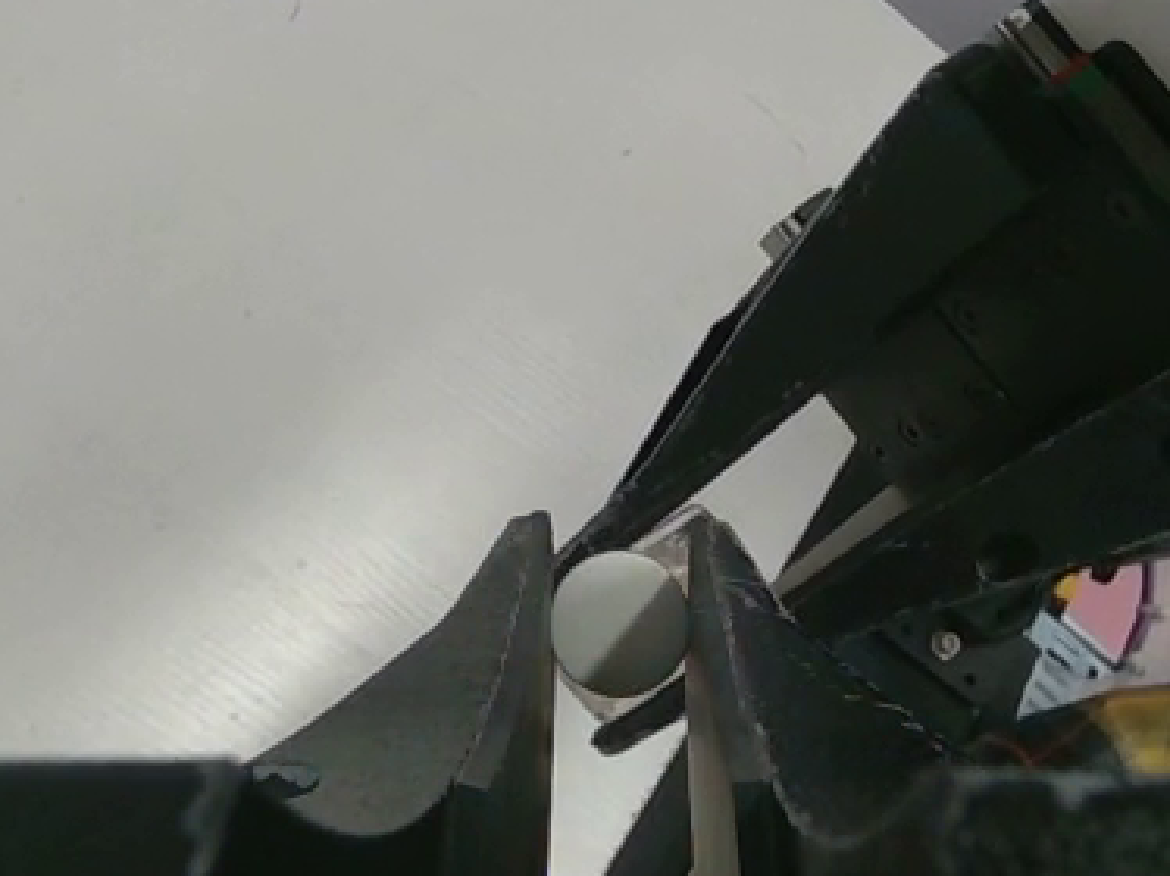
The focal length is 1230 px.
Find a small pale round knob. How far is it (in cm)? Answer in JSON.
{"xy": [620, 605], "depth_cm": 12.4}
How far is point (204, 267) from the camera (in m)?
0.52
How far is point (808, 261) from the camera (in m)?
0.19
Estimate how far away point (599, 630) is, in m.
0.12
